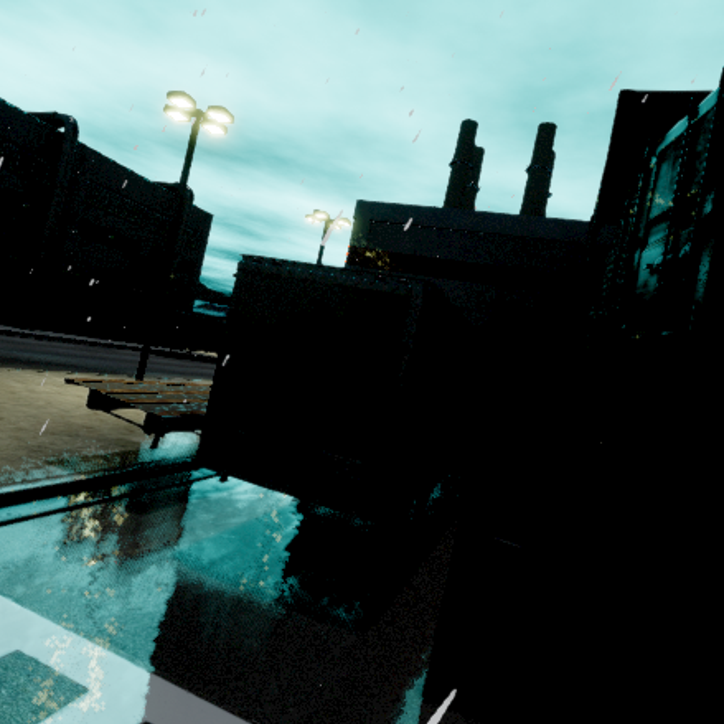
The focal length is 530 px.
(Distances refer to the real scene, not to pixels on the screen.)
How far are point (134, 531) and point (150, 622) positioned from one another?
7.84 feet

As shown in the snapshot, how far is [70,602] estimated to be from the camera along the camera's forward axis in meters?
5.47

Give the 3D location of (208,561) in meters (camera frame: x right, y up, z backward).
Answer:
(-2.04, -2.61, -7.12)

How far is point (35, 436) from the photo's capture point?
1038 centimetres

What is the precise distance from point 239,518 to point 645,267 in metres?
7.33

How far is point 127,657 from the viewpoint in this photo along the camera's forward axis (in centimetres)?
480

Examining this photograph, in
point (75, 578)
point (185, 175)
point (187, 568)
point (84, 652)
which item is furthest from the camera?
point (185, 175)

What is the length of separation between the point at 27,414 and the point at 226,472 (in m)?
7.90

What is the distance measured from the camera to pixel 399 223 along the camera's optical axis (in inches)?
1039

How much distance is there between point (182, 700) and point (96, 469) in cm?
572

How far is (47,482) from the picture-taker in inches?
312

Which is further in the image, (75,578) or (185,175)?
(185,175)

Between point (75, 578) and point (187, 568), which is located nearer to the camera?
point (75, 578)

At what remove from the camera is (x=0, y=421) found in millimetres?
10940

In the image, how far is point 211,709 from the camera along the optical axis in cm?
438

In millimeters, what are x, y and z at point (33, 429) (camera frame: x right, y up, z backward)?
(-6750, -1341, -10846)

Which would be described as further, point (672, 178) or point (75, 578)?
point (75, 578)

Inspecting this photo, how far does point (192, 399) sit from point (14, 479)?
3.17 meters

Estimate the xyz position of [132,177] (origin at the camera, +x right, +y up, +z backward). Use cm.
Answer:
(-2033, 1650, -4571)

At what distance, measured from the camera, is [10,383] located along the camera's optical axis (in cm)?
1538

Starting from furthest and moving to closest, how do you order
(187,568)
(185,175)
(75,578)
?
(185,175) → (187,568) → (75,578)

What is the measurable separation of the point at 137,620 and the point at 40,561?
5.45ft

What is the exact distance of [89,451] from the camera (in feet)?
33.3
